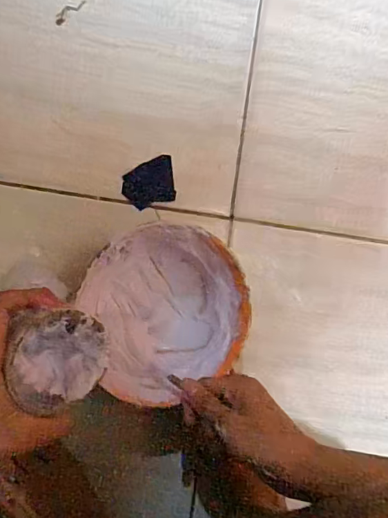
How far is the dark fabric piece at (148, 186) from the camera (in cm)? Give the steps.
Endpoints: (170, 155), (138, 210)
Real span ~ 7.0 cm
Span in pixels = sqrt((170 - 138)**2 + (210 - 155)**2) = 64 px
Focal length ~ 460 px
Distance from the camera = focal length * real span / span in pixels = 460 * 7.0 / 64 = 50.3 cm
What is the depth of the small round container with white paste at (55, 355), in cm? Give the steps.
Endpoints: (46, 307), (46, 416)
Real span ~ 8.9 cm
Span in pixels = 416 - 307 = 109 px
Distance from the camera = focal length * real span / span in pixels = 460 * 8.9 / 109 = 37.6 cm
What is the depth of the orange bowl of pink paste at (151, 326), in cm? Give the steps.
Endpoints: (159, 222), (159, 407)
Real span ~ 18.8 cm
Span in pixels = 407 - 222 = 185 px
Distance from the camera = focal length * real span / span in pixels = 460 * 18.8 / 185 = 46.7 cm
